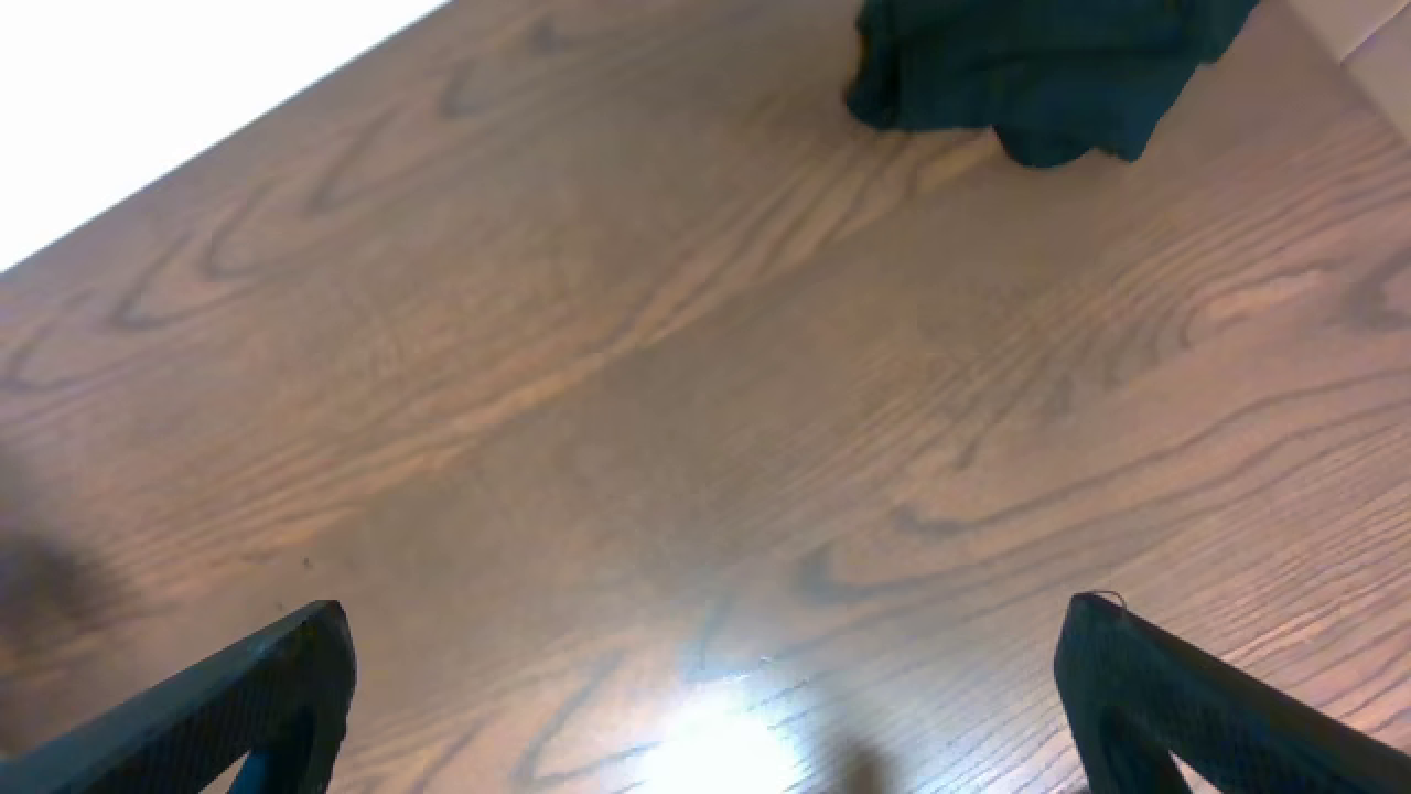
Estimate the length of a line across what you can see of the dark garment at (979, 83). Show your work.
True size: about 20.4 cm
Endpoints: (854, 83), (1182, 83)
Size in pixels = 1182 - 854 = 328 px
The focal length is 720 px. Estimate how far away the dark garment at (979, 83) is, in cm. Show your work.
Distance from the camera = focal length * true size / size in pixels = 720 * 20.4 / 328 = 44.8 cm
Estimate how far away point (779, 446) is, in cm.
49.2
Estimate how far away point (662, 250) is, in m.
0.53
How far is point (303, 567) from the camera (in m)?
0.54
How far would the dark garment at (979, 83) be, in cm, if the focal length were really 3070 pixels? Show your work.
Distance from the camera = focal length * true size / size in pixels = 3070 * 20.4 / 328 = 190.9 cm
